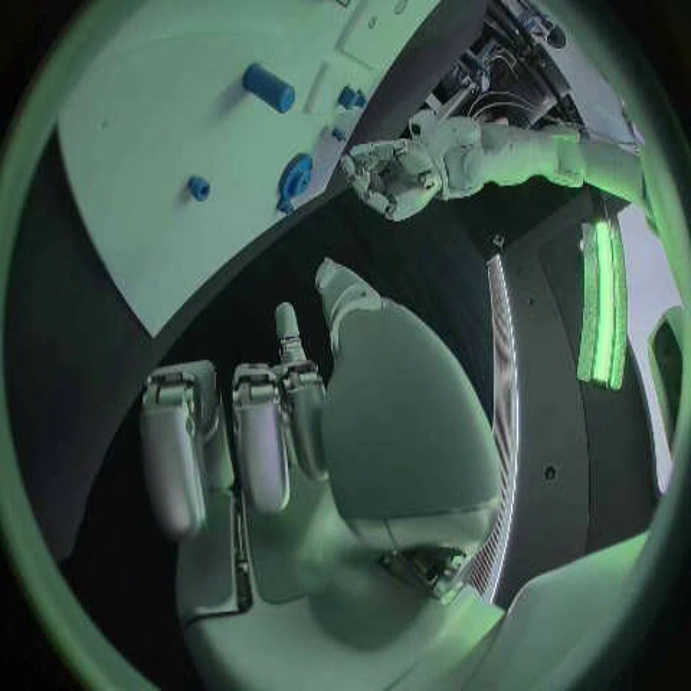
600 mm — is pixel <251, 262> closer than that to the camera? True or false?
True.
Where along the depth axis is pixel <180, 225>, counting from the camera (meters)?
Around 0.121 m.
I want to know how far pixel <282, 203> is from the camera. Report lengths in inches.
Around 9.8 in.
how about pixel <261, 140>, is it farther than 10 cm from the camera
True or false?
True.
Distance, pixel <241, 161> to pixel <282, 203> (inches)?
Around 4.5 in.
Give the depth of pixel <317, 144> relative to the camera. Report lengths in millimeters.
Around 218 mm.
